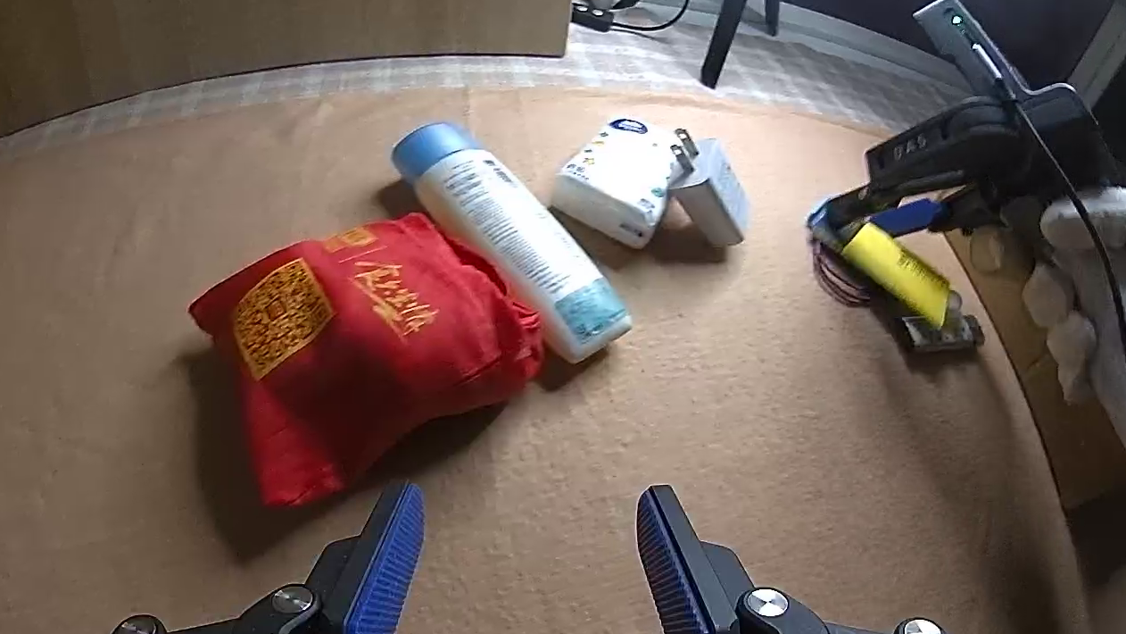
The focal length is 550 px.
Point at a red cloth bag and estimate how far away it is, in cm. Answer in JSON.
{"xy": [358, 355], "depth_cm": 17.9}
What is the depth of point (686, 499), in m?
0.211
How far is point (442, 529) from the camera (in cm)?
19.6
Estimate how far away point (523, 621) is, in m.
0.181
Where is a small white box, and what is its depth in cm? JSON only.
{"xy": [716, 191], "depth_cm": 25.4}
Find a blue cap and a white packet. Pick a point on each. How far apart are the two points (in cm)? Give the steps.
Blue cap: pixel (435, 146), depth ≈ 26.3 cm
White packet: pixel (616, 179), depth ≈ 26.4 cm
Gap in the image plane ≈ 9.3 cm
Depth gap = 26.4 - 26.3 = 0.1 cm
Distance = √(gap in the image plane² + depth gap²) = √(9.3² + 0.1²) = 9.3 cm
